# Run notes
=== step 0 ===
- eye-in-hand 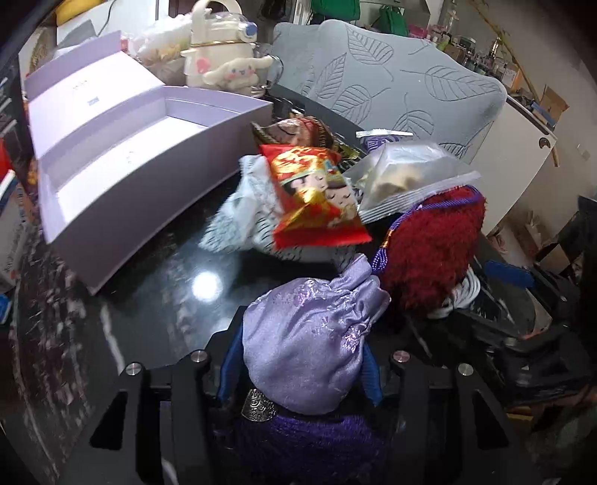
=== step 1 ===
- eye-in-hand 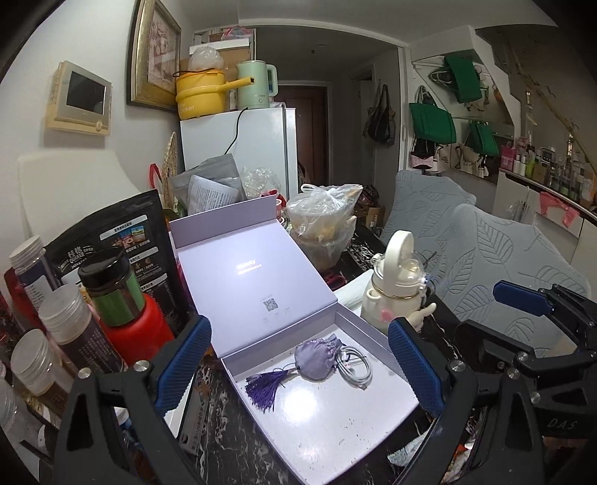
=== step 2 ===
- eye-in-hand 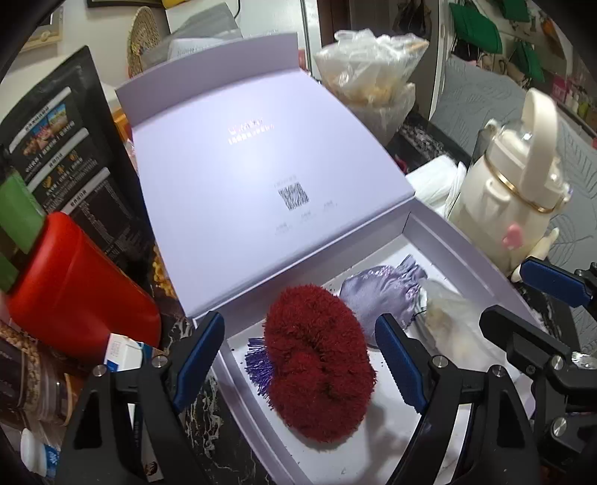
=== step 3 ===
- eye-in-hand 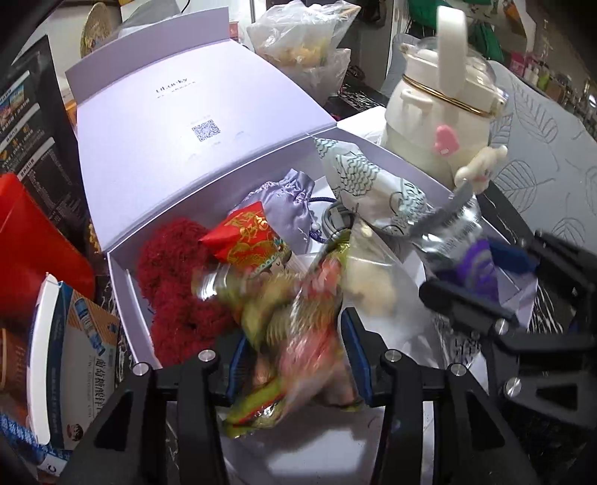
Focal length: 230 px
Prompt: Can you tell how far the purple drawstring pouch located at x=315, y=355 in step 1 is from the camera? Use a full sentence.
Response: Relative to the camera, the purple drawstring pouch located at x=315, y=355 in step 1 sits at a depth of 31.4 cm.

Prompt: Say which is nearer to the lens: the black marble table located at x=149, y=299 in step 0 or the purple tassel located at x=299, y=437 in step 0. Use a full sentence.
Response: The nearer to the camera, of the black marble table located at x=149, y=299 in step 0 and the purple tassel located at x=299, y=437 in step 0, is the purple tassel.

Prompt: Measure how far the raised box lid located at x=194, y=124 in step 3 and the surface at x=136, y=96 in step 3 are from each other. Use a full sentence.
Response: Measured point to point, the raised box lid located at x=194, y=124 in step 3 and the surface at x=136, y=96 in step 3 are 9.3 cm apart.

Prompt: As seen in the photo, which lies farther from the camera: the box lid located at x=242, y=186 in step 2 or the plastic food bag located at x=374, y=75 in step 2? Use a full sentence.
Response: When the box lid located at x=242, y=186 in step 2 and the plastic food bag located at x=374, y=75 in step 2 are compared by camera distance, the farther is the plastic food bag.

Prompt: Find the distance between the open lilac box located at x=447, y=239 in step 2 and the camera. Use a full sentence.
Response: The estimated depth of the open lilac box located at x=447, y=239 in step 2 from the camera is 17.9 cm.

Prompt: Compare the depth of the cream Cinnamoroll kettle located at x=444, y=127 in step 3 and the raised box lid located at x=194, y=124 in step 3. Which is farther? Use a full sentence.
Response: Measured from the camera, the farther of the cream Cinnamoroll kettle located at x=444, y=127 in step 3 and the raised box lid located at x=194, y=124 in step 3 is the raised box lid.

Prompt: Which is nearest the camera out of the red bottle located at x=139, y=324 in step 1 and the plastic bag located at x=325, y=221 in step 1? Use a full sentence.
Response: Weighing the red bottle located at x=139, y=324 in step 1 against the plastic bag located at x=325, y=221 in step 1 for camera distance, the nearer is the red bottle.

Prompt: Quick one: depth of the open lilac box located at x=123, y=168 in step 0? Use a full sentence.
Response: The distance from the camera to the open lilac box located at x=123, y=168 in step 0 comes out to 19.2 cm.

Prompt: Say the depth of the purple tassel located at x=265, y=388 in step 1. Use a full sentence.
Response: The purple tassel located at x=265, y=388 in step 1 has a depth from the camera of 28.9 cm.

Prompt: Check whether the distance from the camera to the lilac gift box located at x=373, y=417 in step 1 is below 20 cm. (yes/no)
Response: no

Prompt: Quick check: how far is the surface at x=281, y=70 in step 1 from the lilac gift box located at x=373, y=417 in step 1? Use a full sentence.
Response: The vector from the surface at x=281, y=70 in step 1 to the lilac gift box located at x=373, y=417 in step 1 has a length of 357.6 cm.

